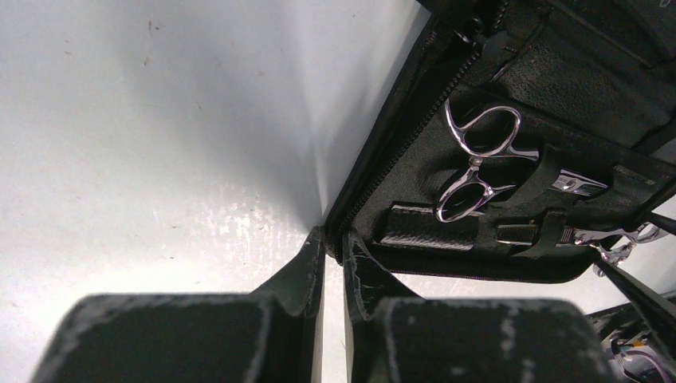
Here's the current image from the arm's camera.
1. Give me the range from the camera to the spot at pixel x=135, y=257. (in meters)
Roughly 0.130 m.
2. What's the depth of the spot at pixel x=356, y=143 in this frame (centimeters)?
Close to 12.9 cm.
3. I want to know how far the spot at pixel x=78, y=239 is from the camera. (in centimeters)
The spot at pixel x=78, y=239 sits about 11.8 cm away.
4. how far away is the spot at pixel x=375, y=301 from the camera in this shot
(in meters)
It's about 0.073 m away.
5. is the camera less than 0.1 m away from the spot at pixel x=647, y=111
no
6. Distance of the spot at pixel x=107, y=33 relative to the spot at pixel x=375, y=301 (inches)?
I get 3.6 in.
